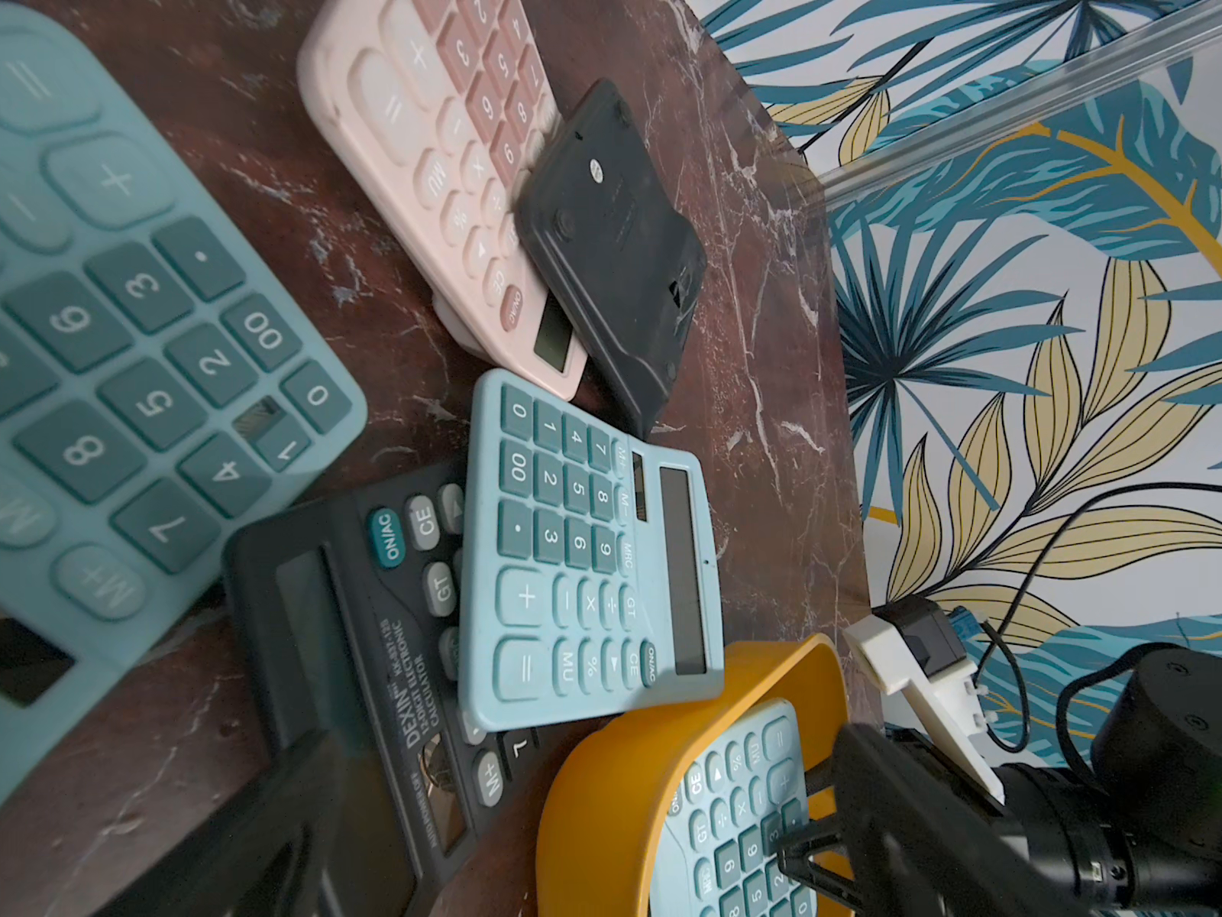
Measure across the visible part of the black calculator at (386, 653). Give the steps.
Actual span ≈ 11.7 cm
Edges: (338, 495), (453, 873)
Span in pixels = √((453 - 338)² + (873 - 495)²) = 395 px
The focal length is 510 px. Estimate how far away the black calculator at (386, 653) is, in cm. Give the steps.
Distance = focal length × actual span / span in pixels = 510 × 11.7 / 395 = 15.1 cm
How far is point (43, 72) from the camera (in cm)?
11.8
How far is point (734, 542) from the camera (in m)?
0.391
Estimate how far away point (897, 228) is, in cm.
71.6
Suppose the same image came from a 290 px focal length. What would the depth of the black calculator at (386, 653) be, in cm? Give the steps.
Distance = focal length × actual span / span in pixels = 290 × 11.7 / 395 = 8.6 cm
